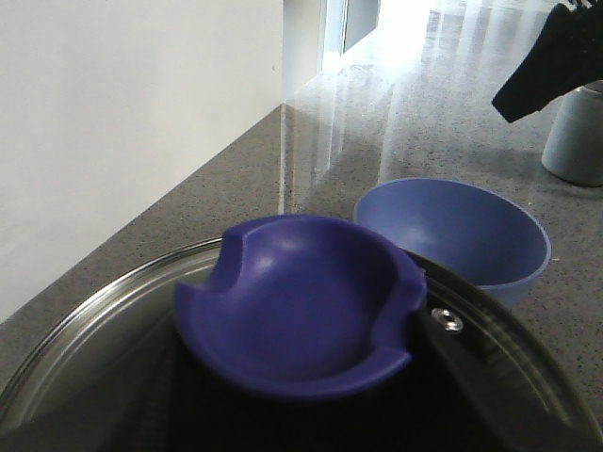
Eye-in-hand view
For this photo, is the surface at [109, 79] or the surface at [278, 433] closer to the camera? Answer in a sentence.
Between the surface at [278, 433] and the surface at [109, 79], the nearer to the camera turns out to be the surface at [278, 433].
What's the camera's distance to the surface at [89, 151]? Answer in a sentence.
The surface at [89, 151] is at a depth of 0.387 m.
Quick check: how far is the surface at [109, 79] from the surface at [110, 112]? Answer in a sentence.
Between the surface at [109, 79] and the surface at [110, 112], the distance is 0.027 m.
Tell me the distance between the camera and the surface at [5, 398]. Answer in a sentence.
Along the camera's viewing axis, the surface at [5, 398] is 0.070 m out.
Let me check the distance from the surface at [411, 185] to the surface at [89, 151]. Answer in a sentence.
The distance from the surface at [411, 185] to the surface at [89, 151] is 0.280 m.
how far away is the surface at [5, 398] from the surface at [278, 433]
Answer in a sentence.
Measured in 3D, the distance from the surface at [278, 433] to the surface at [5, 398] is 0.076 m.
How far back from the lens is the surface at [25, 319]? Answer in a sentence.
From where the picture was taken, the surface at [25, 319] is about 0.345 m away.
